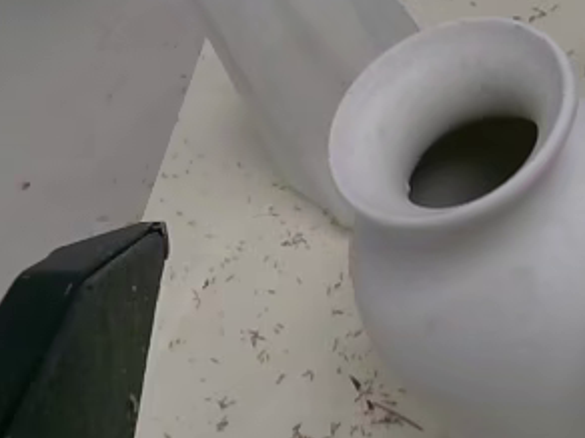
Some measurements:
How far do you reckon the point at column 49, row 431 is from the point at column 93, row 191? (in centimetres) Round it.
36 centimetres

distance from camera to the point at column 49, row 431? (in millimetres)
70 millimetres

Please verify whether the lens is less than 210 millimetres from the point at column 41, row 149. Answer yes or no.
No

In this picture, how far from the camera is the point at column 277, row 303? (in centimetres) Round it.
31 centimetres

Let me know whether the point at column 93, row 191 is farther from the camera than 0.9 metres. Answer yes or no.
No

